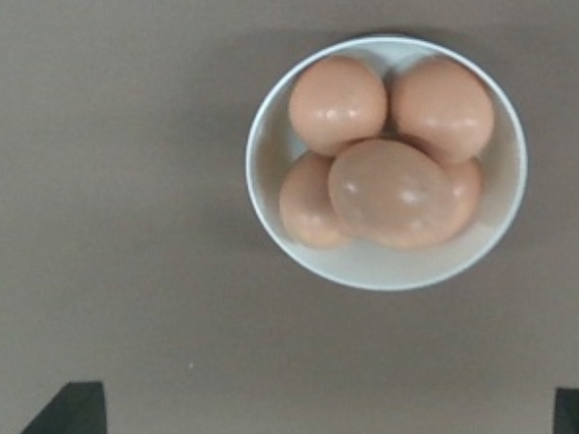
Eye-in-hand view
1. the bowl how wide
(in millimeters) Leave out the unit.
120
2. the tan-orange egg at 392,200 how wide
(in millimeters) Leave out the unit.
54
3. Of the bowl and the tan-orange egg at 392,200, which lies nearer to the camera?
tan-orange egg
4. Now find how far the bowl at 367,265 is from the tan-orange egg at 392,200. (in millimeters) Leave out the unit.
59
